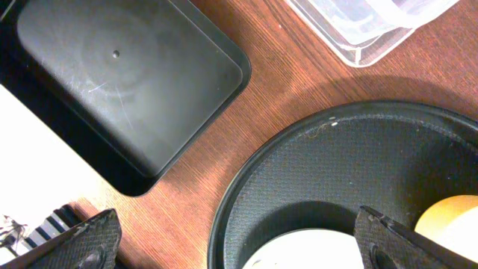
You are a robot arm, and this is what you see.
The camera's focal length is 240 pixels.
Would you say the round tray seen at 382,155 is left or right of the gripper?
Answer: For the round tray seen at 382,155, it's right.
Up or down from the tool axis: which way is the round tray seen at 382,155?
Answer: It's down in the gripper's frame.
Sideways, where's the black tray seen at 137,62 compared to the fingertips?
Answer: Roughly 11.5 centimeters to the left.
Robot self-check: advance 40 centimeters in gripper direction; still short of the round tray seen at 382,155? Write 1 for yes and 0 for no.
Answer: 0
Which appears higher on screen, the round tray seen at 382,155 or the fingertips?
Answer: In the photo, the round tray seen at 382,155 appears higher than the fingertips.
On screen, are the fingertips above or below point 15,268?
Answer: In the picture, the fingertips are above point 15,268.
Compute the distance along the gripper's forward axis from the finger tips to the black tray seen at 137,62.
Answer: Roughly 20.7 centimeters.
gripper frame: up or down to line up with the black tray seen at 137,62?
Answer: It's up in the gripper's frame.
